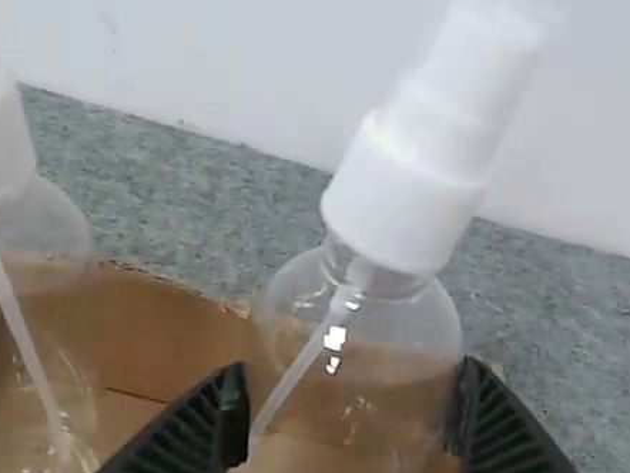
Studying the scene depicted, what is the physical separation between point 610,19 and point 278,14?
155 mm

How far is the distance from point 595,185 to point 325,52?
15.7 cm

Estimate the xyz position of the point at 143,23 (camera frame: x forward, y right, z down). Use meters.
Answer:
(0.351, -0.090, -0.113)

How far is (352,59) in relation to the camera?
32.8 cm

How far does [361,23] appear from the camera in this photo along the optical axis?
315 millimetres

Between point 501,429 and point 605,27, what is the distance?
9.32 inches

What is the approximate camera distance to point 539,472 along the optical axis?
93mm

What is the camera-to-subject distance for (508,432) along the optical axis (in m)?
0.101

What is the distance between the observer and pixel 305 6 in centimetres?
31.7

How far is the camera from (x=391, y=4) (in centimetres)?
30.5

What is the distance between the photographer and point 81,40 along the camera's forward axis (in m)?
0.365

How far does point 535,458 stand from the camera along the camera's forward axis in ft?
0.312

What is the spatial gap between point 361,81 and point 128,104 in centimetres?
14.0

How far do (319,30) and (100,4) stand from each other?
119mm

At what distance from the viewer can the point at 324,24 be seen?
1.053 ft

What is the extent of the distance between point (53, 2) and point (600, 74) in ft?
0.926

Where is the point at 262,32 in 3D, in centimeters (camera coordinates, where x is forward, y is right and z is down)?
(33.4, -2.6, -10.4)

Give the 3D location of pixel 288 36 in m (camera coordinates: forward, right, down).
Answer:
(0.330, -0.013, -0.101)
